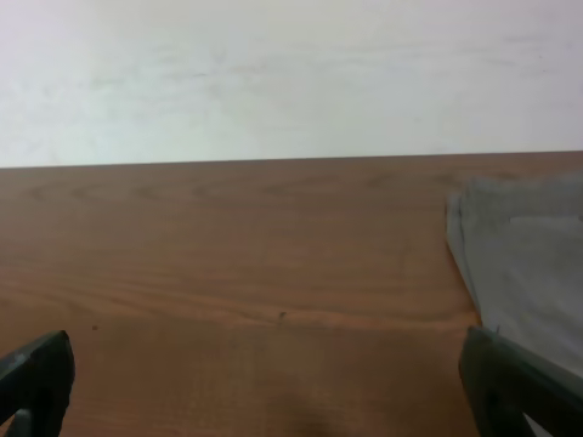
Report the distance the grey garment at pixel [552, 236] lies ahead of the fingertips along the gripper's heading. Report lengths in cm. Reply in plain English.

About 26.5 centimetres along the axis.

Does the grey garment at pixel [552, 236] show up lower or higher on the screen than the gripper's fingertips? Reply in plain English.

In the picture, the grey garment at pixel [552, 236] appears higher than the gripper's fingertips.

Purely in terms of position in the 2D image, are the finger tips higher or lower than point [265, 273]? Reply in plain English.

In the 2D image, the finger tips appear lower than point [265, 273].

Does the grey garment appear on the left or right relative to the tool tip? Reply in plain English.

The grey garment? right.

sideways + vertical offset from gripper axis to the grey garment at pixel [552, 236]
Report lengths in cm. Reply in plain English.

Go 27.6 centimetres right and 10.2 centimetres down.

